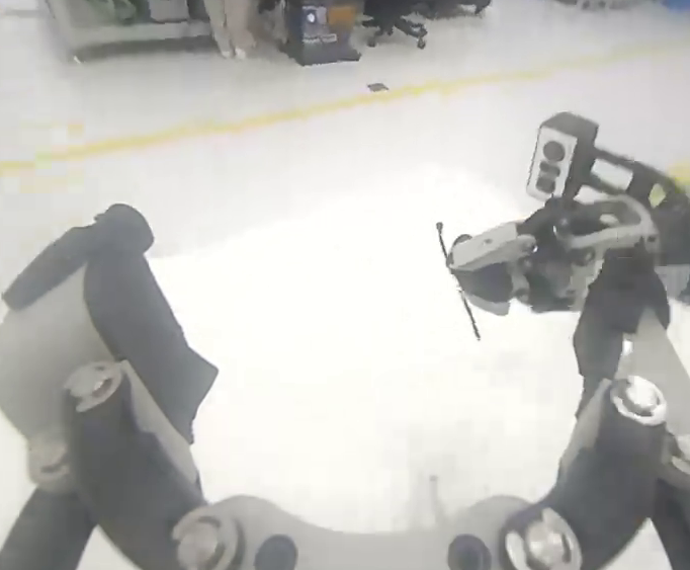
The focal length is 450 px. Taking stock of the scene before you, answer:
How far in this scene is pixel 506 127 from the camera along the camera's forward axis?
243.5 cm

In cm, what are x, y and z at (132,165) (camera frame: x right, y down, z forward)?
(-92.6, -54.3, 204.1)

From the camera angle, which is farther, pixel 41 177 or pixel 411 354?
pixel 41 177

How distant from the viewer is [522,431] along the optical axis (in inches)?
17.61

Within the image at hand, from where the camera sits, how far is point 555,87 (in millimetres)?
2861

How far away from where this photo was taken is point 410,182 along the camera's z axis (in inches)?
29.83

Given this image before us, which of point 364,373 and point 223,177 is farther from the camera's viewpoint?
point 223,177

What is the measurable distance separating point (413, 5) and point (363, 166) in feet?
7.413

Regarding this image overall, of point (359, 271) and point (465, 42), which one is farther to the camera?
point (465, 42)

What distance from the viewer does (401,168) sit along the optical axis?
2081mm

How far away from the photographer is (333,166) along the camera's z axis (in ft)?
6.803

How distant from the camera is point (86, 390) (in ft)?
0.263

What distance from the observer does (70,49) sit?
2744 mm

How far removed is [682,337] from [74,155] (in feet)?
7.643

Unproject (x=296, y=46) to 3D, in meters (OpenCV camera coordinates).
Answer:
(-0.308, -1.620, 2.916)

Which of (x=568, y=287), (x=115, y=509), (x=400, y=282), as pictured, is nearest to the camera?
(x=115, y=509)

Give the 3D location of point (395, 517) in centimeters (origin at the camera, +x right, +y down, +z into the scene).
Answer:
(4.5, 18.9, 39.3)

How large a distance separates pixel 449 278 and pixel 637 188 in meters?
0.310

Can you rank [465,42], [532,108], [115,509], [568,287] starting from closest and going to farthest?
[115,509]
[568,287]
[532,108]
[465,42]

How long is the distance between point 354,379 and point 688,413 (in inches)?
16.30

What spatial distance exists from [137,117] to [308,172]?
3.253 ft

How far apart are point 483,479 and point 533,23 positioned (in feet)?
15.446

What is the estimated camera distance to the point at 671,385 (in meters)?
0.085
